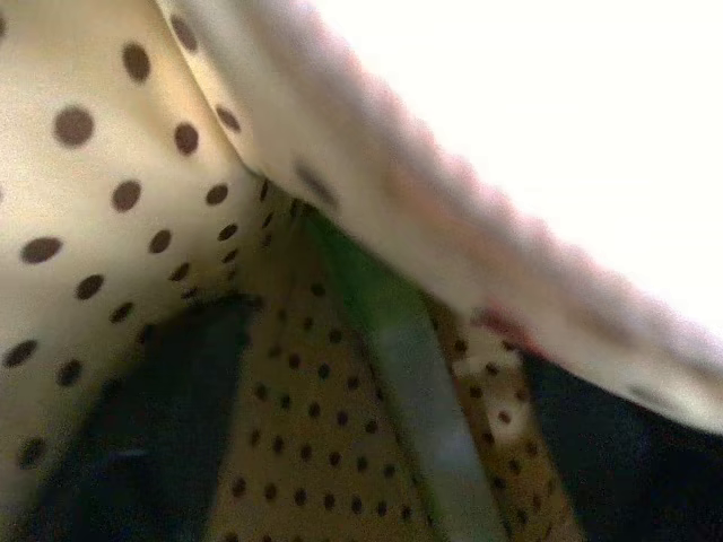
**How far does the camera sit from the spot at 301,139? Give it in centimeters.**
6.0 centimetres.

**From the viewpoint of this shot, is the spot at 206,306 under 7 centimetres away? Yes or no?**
No.

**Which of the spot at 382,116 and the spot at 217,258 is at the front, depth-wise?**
The spot at 382,116.

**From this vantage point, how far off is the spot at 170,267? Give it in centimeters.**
7.4 centimetres.

